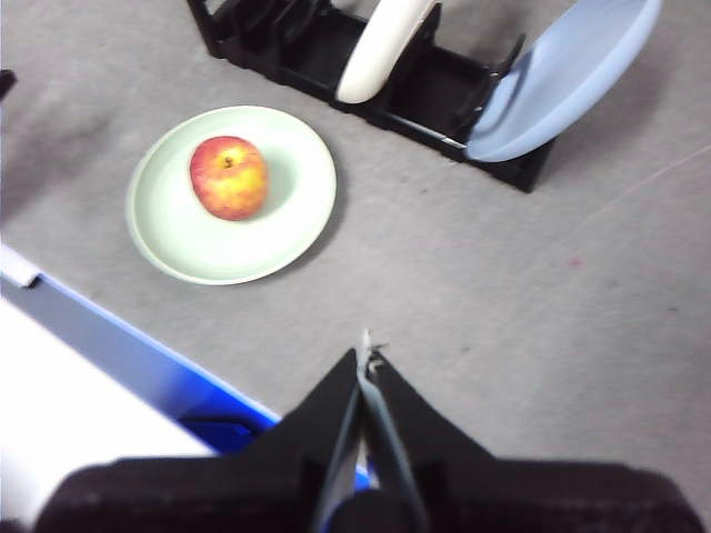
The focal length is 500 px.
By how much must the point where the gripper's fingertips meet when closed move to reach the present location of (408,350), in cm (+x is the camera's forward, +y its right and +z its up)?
(31.0, 3.9, -5.0)

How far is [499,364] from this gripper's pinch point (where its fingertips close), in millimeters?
328

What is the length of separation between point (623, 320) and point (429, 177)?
0.223 meters

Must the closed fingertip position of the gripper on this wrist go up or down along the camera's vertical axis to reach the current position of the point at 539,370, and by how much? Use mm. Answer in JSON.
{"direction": "down", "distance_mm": 65}

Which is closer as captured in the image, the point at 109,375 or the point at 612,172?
the point at 109,375

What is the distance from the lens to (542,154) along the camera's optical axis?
0.452 m

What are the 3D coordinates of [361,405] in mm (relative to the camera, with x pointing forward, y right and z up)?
(114, -1, -32)

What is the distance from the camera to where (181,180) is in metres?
0.512

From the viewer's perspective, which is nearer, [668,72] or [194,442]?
[194,442]

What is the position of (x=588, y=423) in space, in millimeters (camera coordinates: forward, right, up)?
(412, 183, -130)

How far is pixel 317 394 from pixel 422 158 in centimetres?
44.6

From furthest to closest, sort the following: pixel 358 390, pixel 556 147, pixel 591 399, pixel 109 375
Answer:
pixel 556 147 → pixel 109 375 → pixel 591 399 → pixel 358 390

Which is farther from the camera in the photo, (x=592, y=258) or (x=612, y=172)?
(x=612, y=172)

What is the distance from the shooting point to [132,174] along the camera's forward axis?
0.526m

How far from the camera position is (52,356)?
17.75 inches

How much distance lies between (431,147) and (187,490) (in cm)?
49.8

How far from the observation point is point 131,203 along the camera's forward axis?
1.582 feet

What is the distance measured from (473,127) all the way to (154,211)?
0.326m

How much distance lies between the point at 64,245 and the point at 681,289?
0.582 metres

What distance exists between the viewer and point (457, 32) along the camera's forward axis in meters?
0.585

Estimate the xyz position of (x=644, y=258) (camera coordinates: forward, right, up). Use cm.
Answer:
(46.4, 25.8, 0.6)

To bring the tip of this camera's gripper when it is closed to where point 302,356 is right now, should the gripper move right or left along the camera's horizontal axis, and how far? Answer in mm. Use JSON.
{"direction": "left", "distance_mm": 55}

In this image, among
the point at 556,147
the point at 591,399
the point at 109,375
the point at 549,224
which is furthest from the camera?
the point at 556,147

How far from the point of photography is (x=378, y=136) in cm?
53.3

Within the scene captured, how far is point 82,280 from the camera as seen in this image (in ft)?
1.580

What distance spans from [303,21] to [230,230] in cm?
25.3

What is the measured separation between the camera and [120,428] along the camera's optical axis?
0.425 m
